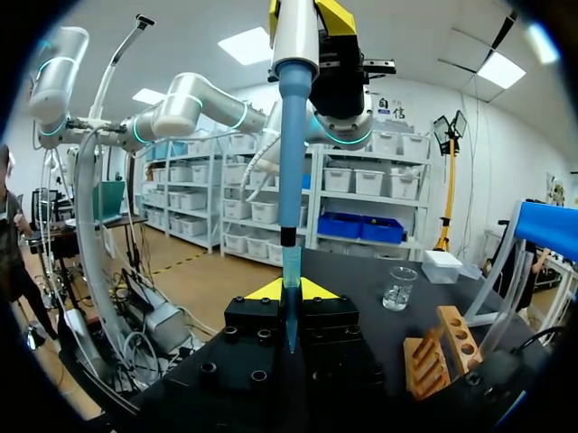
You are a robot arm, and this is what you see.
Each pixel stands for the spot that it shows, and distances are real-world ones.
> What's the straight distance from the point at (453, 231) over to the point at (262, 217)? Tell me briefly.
Around 2.42 m, point to point.
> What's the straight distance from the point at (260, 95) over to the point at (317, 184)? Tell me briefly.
Around 1.86 m, point to point.
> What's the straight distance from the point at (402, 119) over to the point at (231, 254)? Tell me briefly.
Around 2.88 m, point to point.
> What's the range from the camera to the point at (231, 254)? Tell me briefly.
2.47 m or so.
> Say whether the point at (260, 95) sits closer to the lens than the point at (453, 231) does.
No
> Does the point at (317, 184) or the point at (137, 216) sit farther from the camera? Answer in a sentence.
The point at (317, 184) is more distant.
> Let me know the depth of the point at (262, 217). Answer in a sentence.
The point at (262, 217) sits about 2.12 m away.
